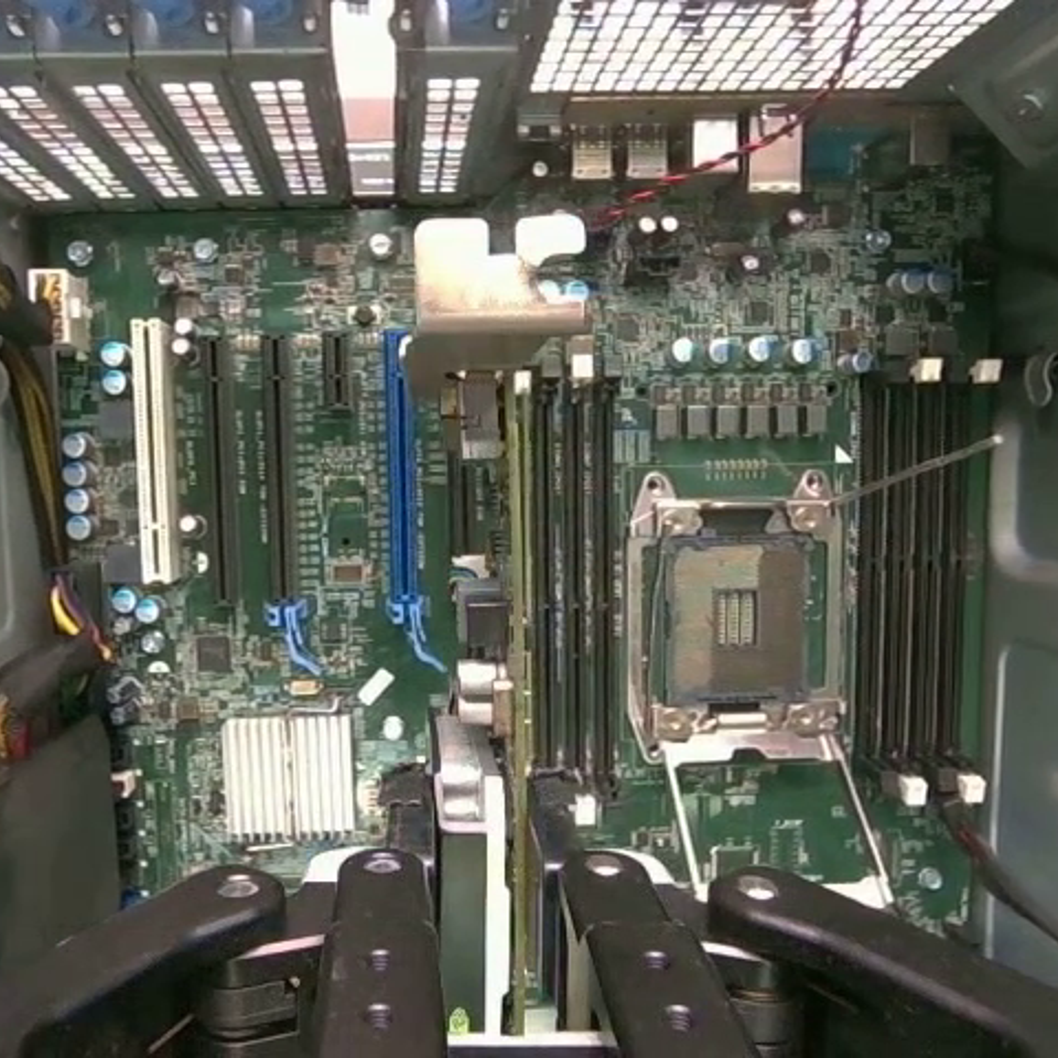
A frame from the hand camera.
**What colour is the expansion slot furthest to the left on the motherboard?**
White or cream

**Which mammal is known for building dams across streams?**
The beaver

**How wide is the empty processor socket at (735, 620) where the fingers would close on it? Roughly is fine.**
49 mm.

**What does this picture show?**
A black two-fingered gripper is holding a circuit card upright over a green motherboard inside a computer case.

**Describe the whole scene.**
The view looks down into an open computer case with a green motherboard, expansion slots on the left and a metal-framed processor socket between two banks of memory slots on the right. A black gripper reaches in from the bottom and holds a card with a metal bracket at its far end. Vented metal panels run along the top, and cables hang at the sides.

